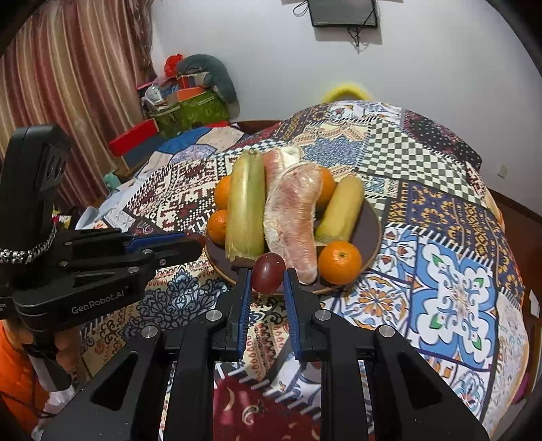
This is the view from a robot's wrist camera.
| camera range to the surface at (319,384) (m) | 0.114 |
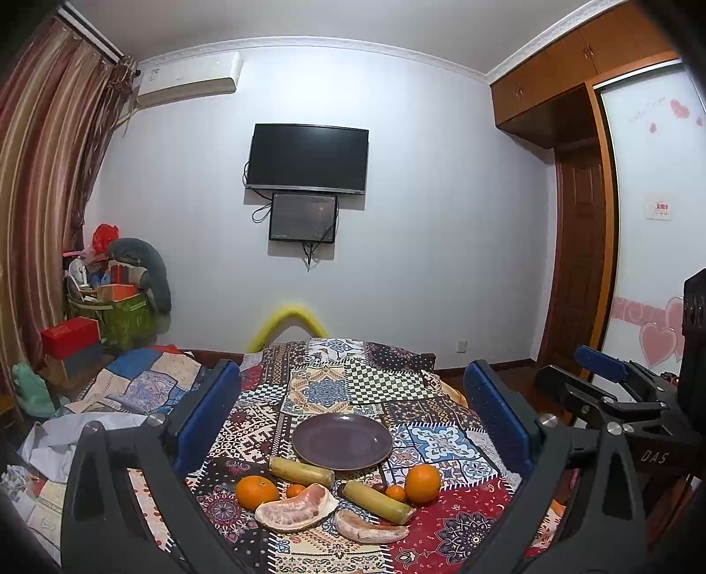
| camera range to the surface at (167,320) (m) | 1.556 |
